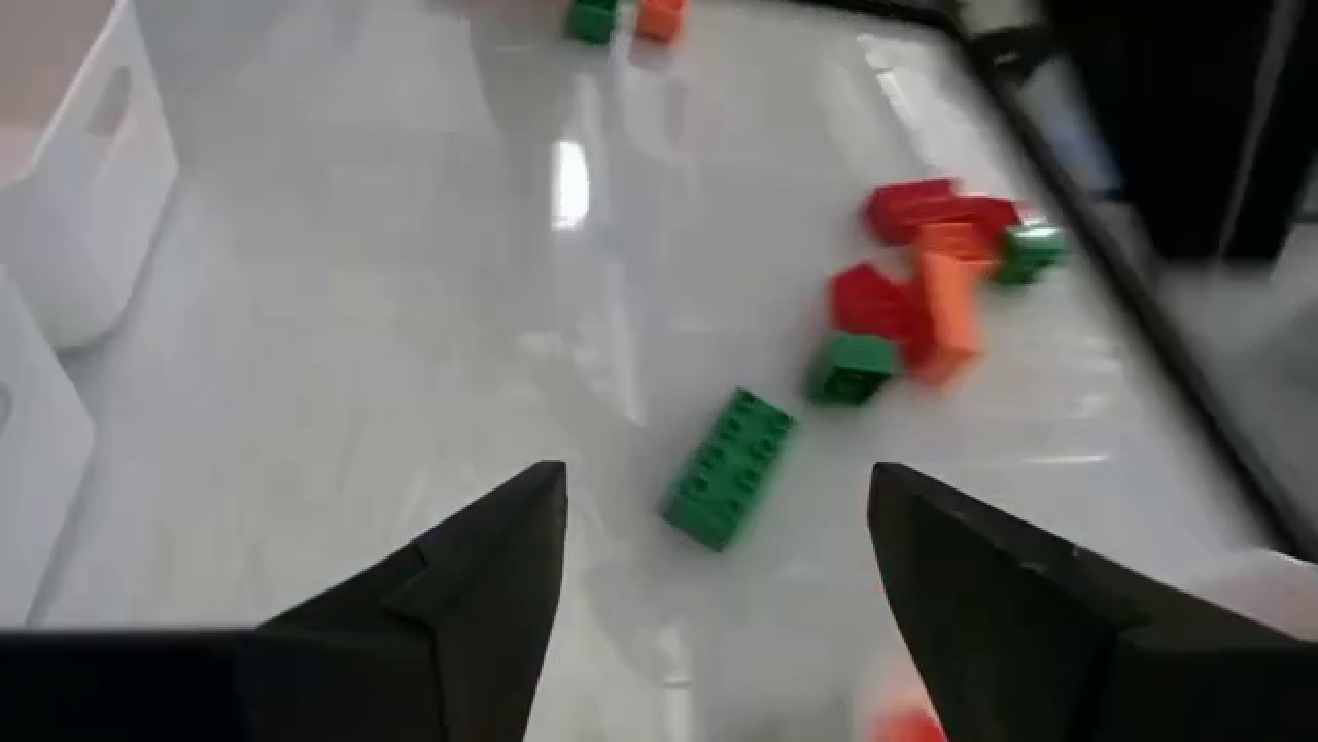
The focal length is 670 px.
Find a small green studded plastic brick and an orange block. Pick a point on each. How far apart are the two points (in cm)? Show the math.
Small green studded plastic brick: pixel (725, 477), depth ≈ 26.7 cm
Orange block: pixel (944, 277), depth ≈ 34.6 cm
Offset in the image plane ≈ 15.2 cm
Depth offset = 34.6 − 26.7 = 7.9 cm
Distance = √(offset in the image plane² + depth offset²) = √(15.2² + 7.9²) = 17.1 cm
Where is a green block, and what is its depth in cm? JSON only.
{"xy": [598, 34], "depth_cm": 45.5}
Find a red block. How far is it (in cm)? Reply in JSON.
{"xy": [890, 203], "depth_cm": 39.4}
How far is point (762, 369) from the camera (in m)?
0.327
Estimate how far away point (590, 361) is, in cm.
30.7
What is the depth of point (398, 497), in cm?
25.2
